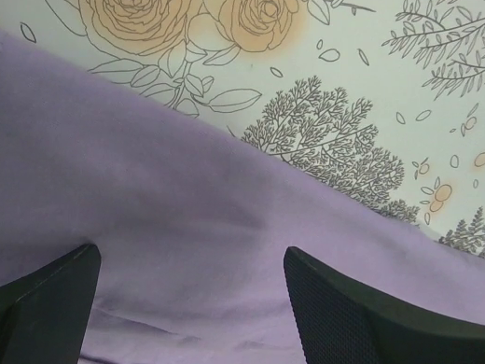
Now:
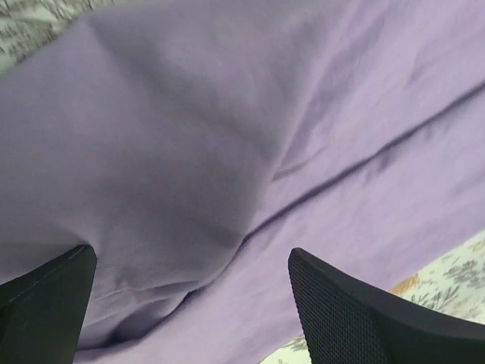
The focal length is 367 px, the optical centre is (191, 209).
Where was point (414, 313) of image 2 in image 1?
on the gripper
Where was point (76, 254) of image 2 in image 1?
on the gripper
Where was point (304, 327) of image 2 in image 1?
on the gripper
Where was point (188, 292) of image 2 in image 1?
out of view
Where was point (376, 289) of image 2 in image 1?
on the gripper
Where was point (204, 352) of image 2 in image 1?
out of view
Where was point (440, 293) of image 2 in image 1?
out of view
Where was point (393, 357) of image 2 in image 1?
on the gripper
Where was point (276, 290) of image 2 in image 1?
out of view
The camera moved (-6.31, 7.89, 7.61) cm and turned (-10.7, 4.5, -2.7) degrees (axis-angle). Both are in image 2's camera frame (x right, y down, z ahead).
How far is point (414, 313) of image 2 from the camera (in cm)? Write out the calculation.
Match in image 1: it moves with the camera, so can't triangulate
Depth by eye ≈ 8.0 cm
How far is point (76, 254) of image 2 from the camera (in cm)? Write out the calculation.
Match in image 1: it moves with the camera, so can't triangulate
Depth by eye ≈ 13.1 cm
